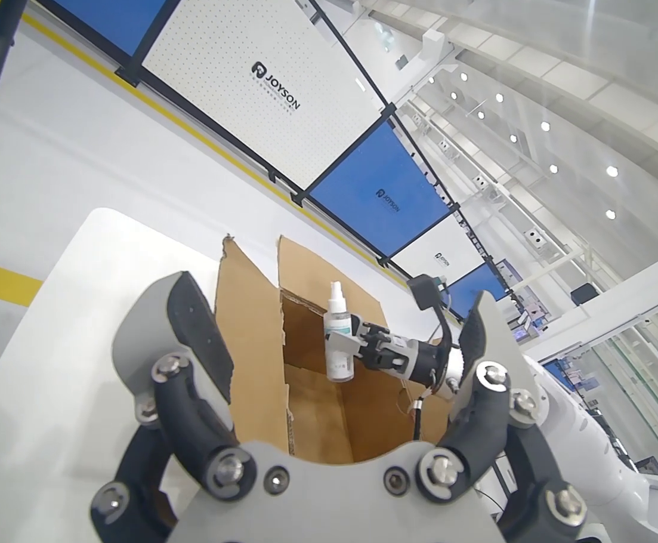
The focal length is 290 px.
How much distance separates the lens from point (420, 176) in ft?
9.174

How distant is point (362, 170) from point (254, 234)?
49.52 inches

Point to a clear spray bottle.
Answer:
(336, 322)

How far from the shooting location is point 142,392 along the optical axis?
0.080 m

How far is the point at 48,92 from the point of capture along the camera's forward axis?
126.2cm

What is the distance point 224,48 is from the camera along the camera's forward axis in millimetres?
1825

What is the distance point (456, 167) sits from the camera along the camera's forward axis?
638.3 centimetres

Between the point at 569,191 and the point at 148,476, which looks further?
the point at 569,191

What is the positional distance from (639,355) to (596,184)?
341.2 centimetres

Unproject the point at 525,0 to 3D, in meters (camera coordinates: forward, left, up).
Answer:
(4.044, -3.040, 4.244)

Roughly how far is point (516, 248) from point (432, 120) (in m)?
3.563

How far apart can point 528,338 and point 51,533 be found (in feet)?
22.200

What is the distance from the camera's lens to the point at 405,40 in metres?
6.052

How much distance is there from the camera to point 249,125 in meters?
2.179

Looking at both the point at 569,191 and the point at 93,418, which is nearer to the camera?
the point at 93,418

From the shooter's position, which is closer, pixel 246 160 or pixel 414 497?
pixel 414 497

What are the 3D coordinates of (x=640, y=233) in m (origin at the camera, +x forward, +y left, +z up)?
(4.501, -5.464, 0.689)

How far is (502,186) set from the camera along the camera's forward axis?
6.154m
